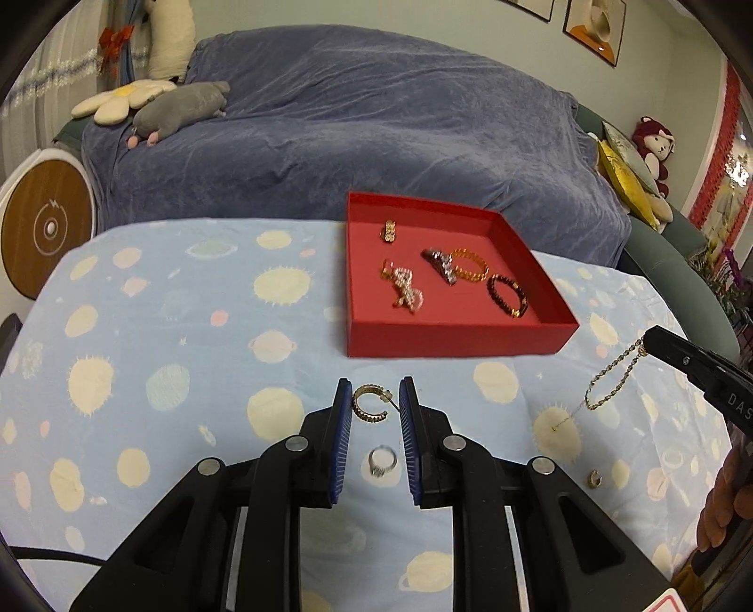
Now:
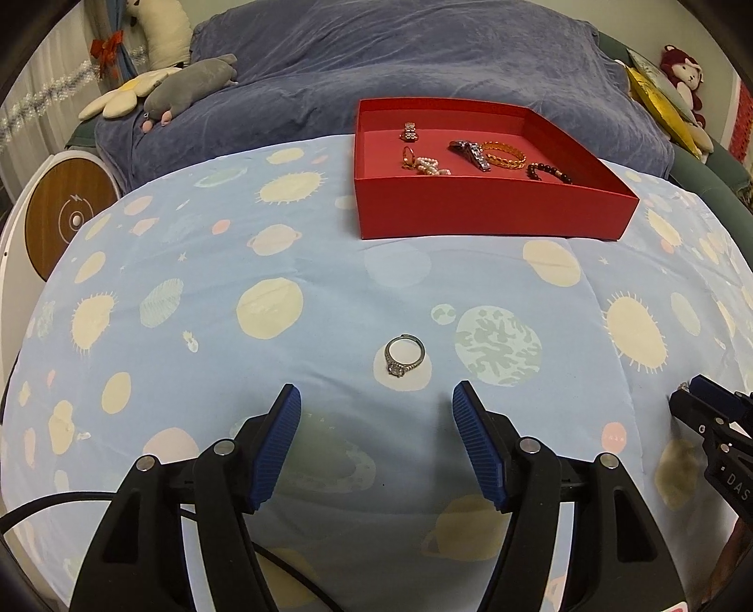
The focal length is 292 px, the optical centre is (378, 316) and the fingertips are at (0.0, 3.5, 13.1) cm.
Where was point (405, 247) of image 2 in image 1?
[384, 370]
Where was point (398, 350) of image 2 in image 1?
[378, 457]
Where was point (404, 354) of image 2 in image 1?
[382, 460]
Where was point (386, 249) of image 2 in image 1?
[369, 370]
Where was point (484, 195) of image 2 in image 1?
[447, 334]
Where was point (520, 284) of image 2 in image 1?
[468, 404]
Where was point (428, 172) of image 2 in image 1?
[404, 293]
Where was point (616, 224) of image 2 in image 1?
[556, 344]
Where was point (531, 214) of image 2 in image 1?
[484, 345]
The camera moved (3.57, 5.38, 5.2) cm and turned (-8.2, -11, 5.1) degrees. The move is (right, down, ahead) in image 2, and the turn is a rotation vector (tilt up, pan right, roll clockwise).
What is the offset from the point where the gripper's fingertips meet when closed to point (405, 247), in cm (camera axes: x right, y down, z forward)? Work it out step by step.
Same point in image 1: (384, 370)
Lens distortion: small
Without the rotation = (384, 370) rotated by (8.2, 11, -5.1) degrees = (443, 325)
Shift in y = 325 - 247 = 78 px
Pixels from centre = 325 - 316 = 9 px
Depth = (focal length · move down - pixels from centre · move ahead) / shift = (292 · 5.38 - 9 · 5.2) / 78 = (1570.96 - 46.8) / 78 = 1524.16 / 78 = 19.5 cm
Right of the camera = (x - centre x) · depth / focal length = (405 - 378) · 19.5 / 292 = 1.8 cm
Down from the camera = (y - centre y) · depth / focal length = (247 - 316) · 19.5 / 292 = -4.6 cm
From the fingertips = (right, down, depth) - fingertips = (1.8, -4.6, 19.5) - (0.0, 3.5, 13.1) = (1.8, -8.1, 6.4) cm
Between the fingers? no
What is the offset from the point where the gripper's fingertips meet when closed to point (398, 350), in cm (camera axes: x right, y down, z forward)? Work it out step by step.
Same point in image 1: (378, 457)
Lens distortion: too large to triangulate
Depth ≈ 15.0 cm
Right of the camera = (x - centre x) · depth / focal length = (398 - 378) · 15.0 / 292 = 1.0 cm
Down from the camera = (y - centre y) · depth / focal length = (350 - 316) · 15.0 / 292 = 1.7 cm
From the fingertips = (right, down, depth) - fingertips = (1.0, 1.7, 15.0) - (0.0, 3.5, 13.1) = (1.0, -1.8, 1.9) cm
Between the fingers? no
